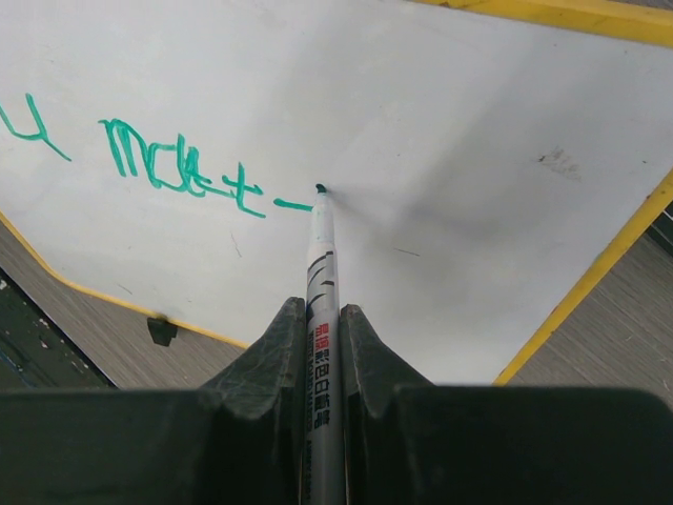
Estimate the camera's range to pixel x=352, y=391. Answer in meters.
0.082
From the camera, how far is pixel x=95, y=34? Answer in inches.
6.3
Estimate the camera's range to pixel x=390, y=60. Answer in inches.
5.1
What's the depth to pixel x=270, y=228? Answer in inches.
8.4
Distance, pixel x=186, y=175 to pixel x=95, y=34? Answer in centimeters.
6.4
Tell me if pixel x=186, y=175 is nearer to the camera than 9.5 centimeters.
nope
